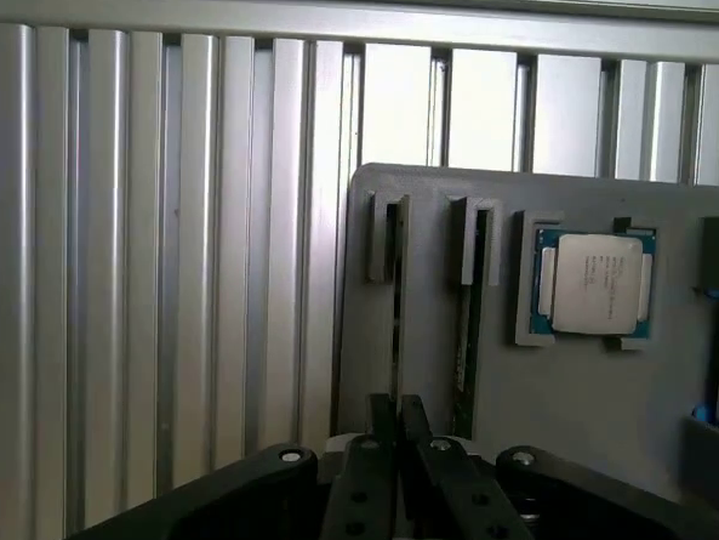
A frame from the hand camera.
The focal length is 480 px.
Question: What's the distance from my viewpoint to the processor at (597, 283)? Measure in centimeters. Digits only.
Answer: 20.0

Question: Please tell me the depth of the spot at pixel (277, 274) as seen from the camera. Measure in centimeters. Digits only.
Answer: 21.6

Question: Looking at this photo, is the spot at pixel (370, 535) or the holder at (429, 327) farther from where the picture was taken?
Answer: holder at (429, 327)

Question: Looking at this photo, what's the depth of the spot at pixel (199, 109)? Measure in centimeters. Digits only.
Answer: 21.1

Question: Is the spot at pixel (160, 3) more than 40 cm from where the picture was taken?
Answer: No

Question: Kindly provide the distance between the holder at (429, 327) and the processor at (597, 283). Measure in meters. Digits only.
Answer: 0.072

